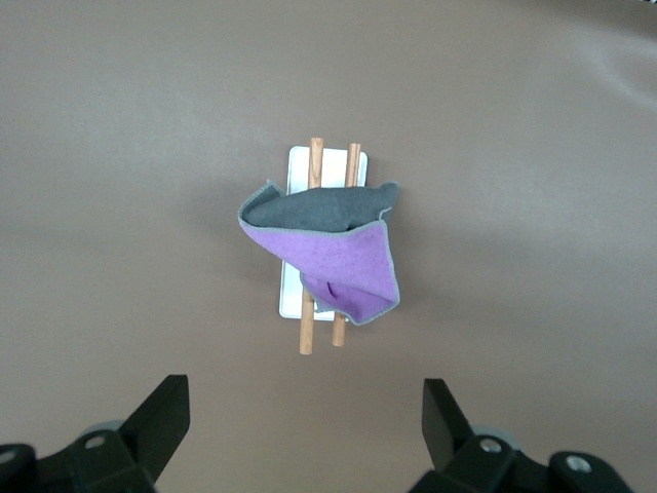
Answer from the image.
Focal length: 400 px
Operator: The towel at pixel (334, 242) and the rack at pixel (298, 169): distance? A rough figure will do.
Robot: roughly 7 inches
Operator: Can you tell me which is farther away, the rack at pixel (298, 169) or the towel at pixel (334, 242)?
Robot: the rack
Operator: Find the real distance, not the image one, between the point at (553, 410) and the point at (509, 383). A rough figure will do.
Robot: roughly 4 inches
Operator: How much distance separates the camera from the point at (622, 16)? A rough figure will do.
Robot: roughly 21 inches
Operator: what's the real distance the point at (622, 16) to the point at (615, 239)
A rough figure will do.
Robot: roughly 12 inches
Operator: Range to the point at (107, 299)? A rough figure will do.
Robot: roughly 22 inches
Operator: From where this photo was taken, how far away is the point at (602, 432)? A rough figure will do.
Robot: roughly 25 inches
